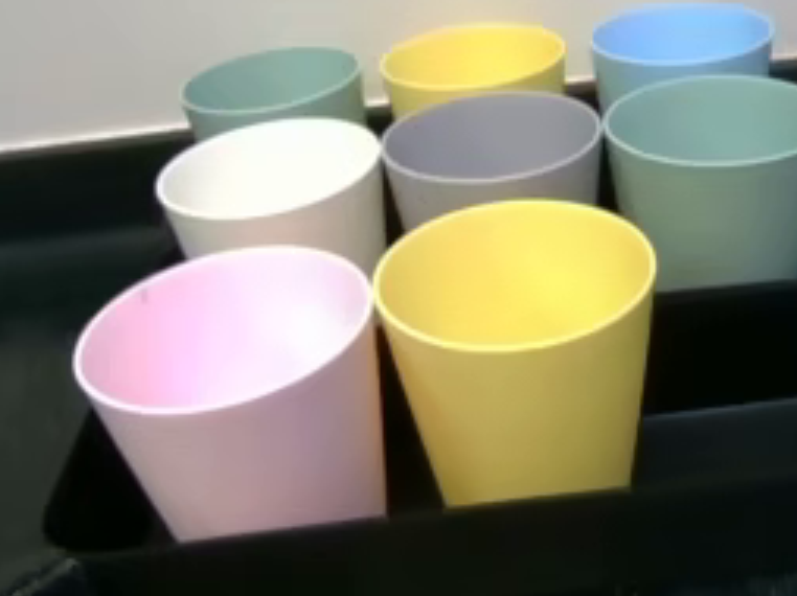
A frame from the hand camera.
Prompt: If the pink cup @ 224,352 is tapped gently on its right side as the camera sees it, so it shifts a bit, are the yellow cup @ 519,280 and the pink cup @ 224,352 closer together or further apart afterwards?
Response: further apart

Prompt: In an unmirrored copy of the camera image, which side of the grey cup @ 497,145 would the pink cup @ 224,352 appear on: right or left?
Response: left

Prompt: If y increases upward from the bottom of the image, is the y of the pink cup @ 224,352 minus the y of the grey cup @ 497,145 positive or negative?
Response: negative

